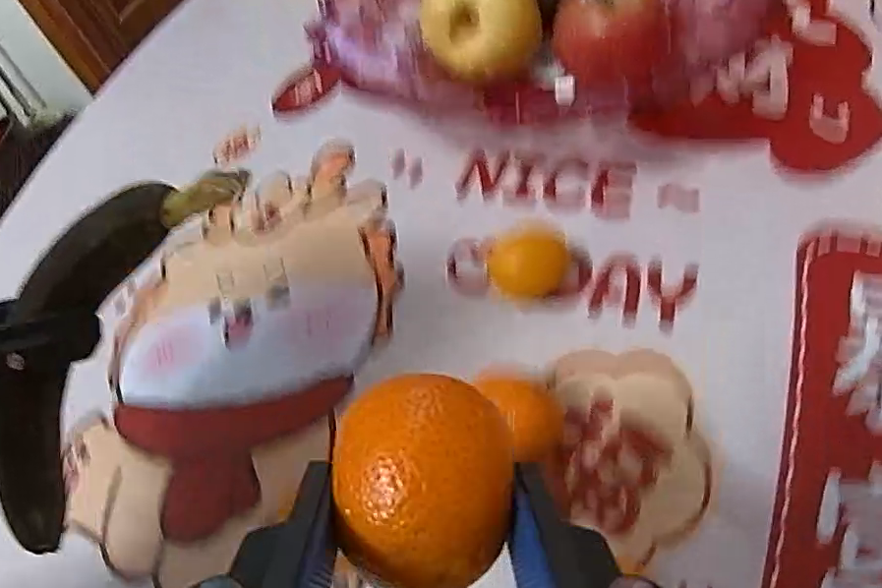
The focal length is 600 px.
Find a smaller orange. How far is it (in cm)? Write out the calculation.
Pixel: (531, 414)
Edge pixels: (506, 374), (549, 455)
Apparent size = sqrt((549 - 506)^2 + (455 - 374)^2) = 92 px
Physical size ≈ 3.2 cm
Depth = focal length * physical size / apparent size = 600 * 3.2 / 92 = 20.9 cm
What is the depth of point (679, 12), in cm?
31.3
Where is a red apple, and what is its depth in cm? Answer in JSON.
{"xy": [608, 31], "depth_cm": 26.2}
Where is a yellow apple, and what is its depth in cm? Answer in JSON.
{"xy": [482, 31], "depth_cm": 30.4}
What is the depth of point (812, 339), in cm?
21.4
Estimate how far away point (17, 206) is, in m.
0.478
